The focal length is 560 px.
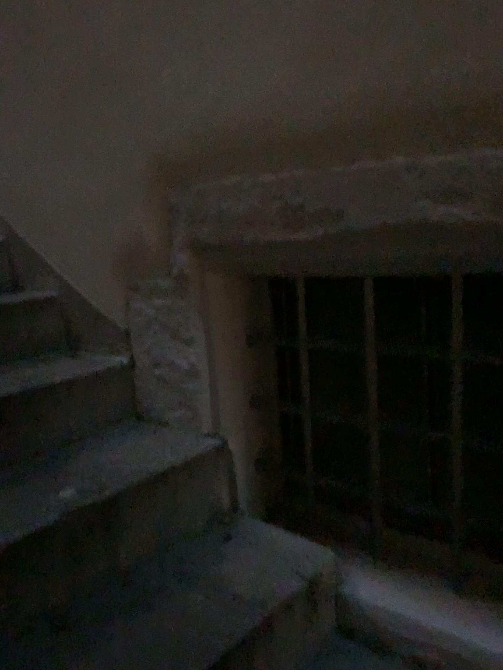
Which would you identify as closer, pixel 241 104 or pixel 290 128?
pixel 290 128

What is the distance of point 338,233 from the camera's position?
1.05 meters

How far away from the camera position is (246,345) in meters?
1.39

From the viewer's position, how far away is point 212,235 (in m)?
1.25

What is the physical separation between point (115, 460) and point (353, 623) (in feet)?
1.98

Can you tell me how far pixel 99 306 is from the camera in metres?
1.60

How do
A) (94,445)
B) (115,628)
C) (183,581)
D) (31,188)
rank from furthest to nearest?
(31,188), (94,445), (183,581), (115,628)

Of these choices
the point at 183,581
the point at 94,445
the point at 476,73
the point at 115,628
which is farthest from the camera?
the point at 94,445

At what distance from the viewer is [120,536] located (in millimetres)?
1143

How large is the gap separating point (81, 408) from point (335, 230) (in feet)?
2.66

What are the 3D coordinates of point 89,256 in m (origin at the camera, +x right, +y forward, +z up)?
(-0.46, 1.60, 0.20)

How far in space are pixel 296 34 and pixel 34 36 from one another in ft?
3.26

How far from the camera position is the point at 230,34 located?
3.67ft

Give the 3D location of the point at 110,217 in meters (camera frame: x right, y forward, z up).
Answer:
(-0.37, 1.49, 0.29)

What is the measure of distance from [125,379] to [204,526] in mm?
458

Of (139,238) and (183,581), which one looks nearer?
(183,581)

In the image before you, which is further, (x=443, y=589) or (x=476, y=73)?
(x=443, y=589)

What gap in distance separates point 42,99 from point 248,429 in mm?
1128

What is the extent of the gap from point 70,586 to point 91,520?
0.40ft

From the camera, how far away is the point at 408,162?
92cm

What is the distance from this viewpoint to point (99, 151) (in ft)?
4.85

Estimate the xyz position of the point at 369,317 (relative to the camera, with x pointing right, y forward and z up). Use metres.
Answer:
(0.24, 1.13, 0.02)

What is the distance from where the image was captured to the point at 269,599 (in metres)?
1.07
